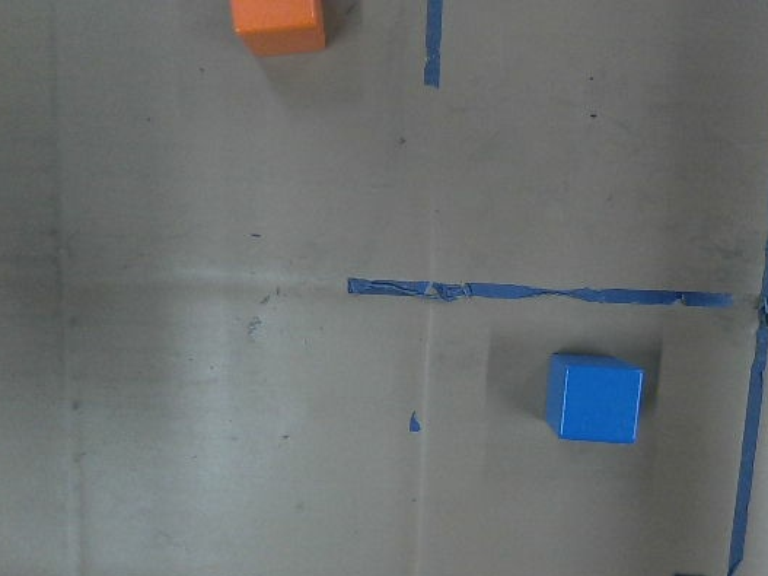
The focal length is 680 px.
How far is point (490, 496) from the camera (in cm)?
49.1
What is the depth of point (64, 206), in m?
0.464
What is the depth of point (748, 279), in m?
0.468
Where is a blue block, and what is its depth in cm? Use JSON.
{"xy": [592, 397], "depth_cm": 42.8}
